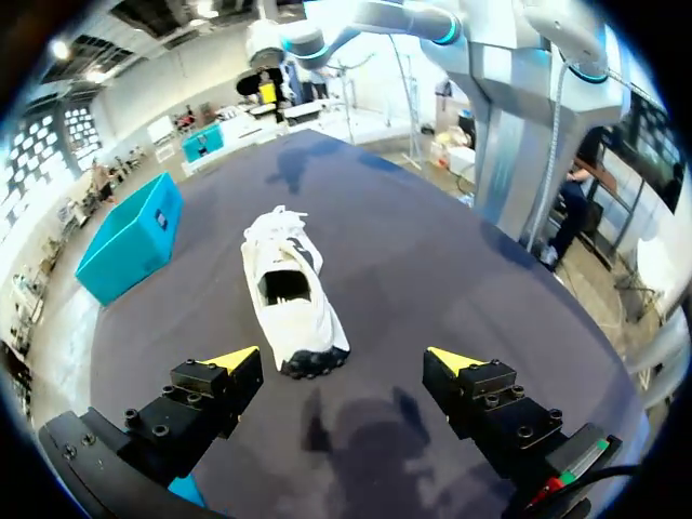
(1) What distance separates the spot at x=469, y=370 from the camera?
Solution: Somewhere near 71 millimetres.
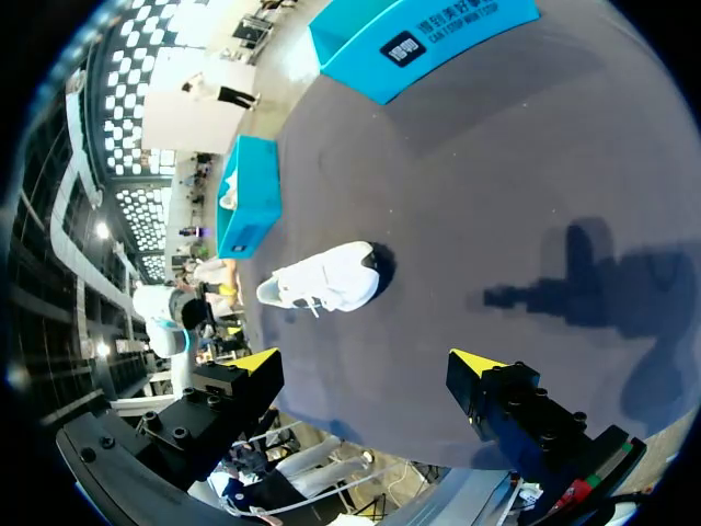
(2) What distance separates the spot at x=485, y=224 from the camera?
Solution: Somewhere near 247 millimetres.
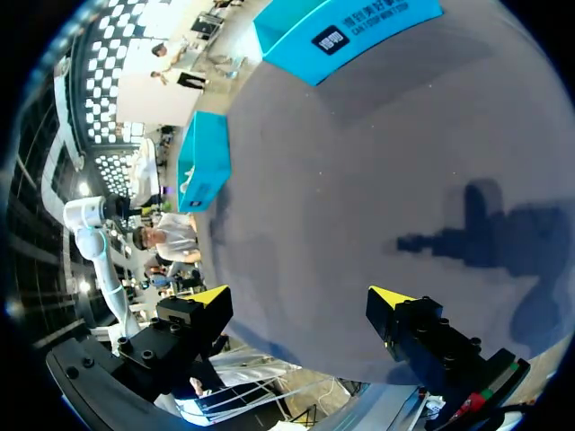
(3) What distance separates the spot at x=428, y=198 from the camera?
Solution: Somewhere near 217 millimetres.
